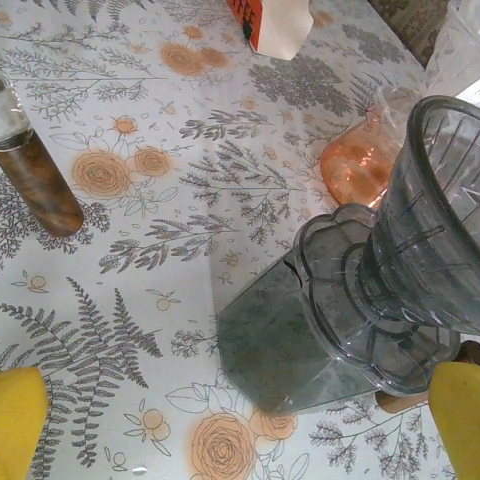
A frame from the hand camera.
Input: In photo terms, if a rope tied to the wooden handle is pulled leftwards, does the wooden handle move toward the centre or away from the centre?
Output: away from the centre
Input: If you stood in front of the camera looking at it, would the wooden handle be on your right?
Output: yes
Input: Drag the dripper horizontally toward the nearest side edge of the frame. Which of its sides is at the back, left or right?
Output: left
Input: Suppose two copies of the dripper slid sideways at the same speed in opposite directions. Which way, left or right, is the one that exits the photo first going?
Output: right
